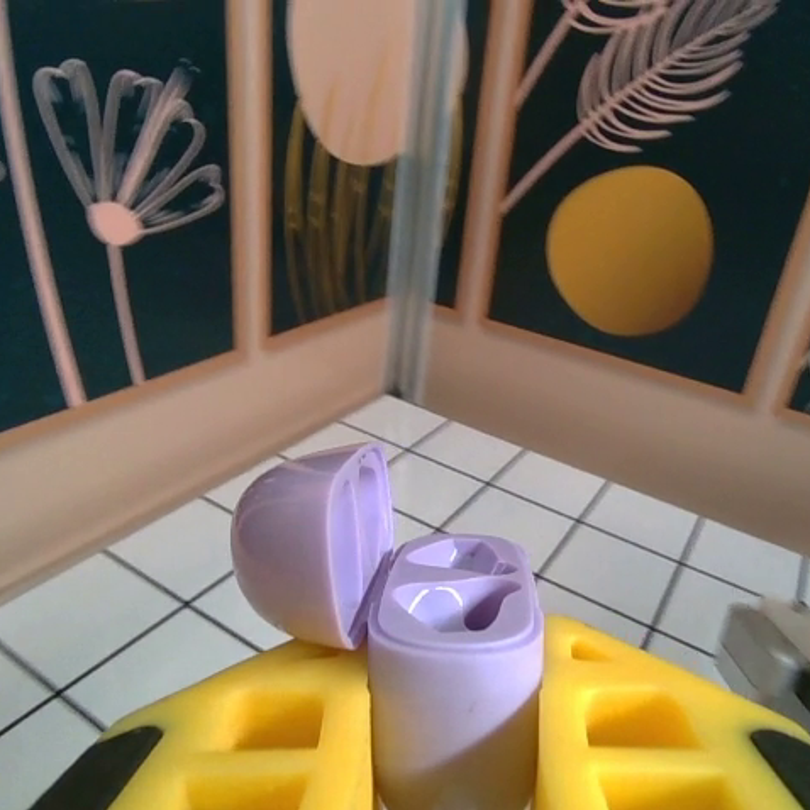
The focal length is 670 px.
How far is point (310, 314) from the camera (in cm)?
72.6
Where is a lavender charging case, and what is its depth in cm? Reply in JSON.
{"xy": [443, 609], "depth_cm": 8.0}
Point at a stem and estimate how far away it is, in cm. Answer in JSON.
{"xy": [119, 287], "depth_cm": 51.6}
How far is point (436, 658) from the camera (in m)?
0.067
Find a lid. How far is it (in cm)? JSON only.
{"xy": [310, 529], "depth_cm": 7.0}
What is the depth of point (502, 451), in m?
0.758
